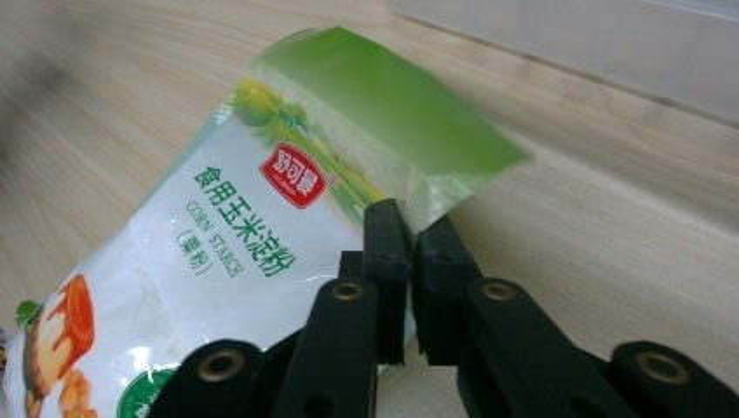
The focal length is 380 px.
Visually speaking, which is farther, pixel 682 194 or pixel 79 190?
pixel 79 190

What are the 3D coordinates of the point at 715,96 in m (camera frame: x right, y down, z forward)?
(0.103, -0.033, 0.111)

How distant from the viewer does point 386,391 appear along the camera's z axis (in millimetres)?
137

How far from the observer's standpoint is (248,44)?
0.733ft

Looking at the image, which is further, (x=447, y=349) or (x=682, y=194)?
(x=682, y=194)

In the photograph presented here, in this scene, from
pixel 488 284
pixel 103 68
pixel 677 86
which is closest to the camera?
pixel 488 284

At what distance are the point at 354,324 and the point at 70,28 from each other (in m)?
0.39

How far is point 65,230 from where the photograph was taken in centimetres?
23.4

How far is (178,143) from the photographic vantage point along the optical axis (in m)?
0.22

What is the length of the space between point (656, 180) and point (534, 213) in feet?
0.13

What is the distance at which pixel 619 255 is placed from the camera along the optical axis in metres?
0.12

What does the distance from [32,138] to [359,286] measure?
0.33 m

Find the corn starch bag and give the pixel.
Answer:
(216, 253)

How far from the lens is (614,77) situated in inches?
5.20

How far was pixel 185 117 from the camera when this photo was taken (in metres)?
0.23

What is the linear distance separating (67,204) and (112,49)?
122 millimetres

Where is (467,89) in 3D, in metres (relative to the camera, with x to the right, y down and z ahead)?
(0.042, -0.051, 0.161)

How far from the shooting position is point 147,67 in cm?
25.5
